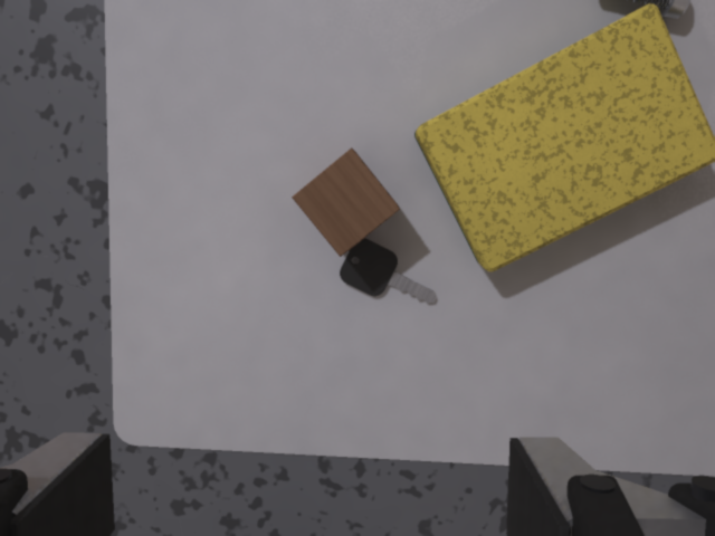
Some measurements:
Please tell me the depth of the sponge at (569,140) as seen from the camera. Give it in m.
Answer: About 0.27 meters from the camera.
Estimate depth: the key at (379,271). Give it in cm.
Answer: I'd say 31 centimeters.
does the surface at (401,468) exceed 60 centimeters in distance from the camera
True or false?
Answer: false
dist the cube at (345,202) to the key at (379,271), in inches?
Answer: It comes to 2 inches.
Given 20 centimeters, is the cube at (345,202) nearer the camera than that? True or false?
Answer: false
